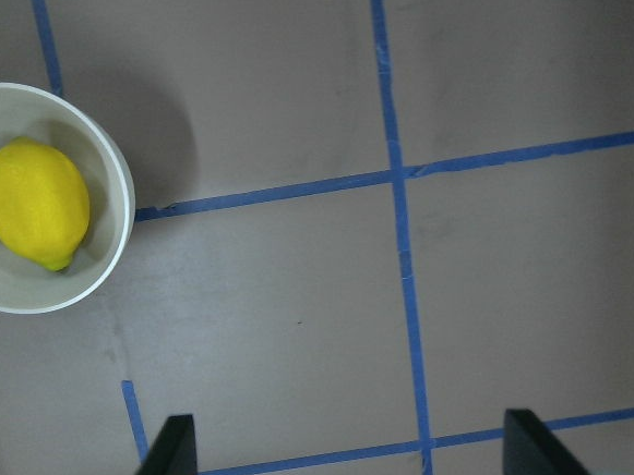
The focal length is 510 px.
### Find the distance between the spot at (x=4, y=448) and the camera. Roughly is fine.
44 cm or so.

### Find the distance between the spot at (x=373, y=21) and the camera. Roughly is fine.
37 cm or so.

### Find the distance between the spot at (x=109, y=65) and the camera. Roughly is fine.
38 cm or so.

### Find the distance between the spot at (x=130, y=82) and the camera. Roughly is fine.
38 cm or so.

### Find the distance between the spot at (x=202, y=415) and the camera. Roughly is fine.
44 cm or so.

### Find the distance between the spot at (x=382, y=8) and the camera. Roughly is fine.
37 cm or so.

